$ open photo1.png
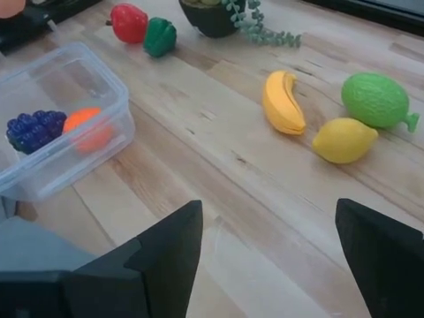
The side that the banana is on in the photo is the right.
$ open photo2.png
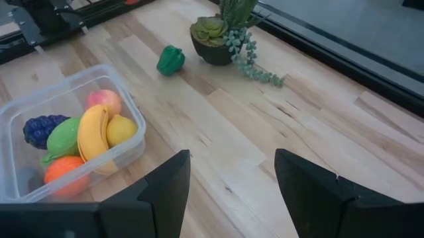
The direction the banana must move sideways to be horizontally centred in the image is right.
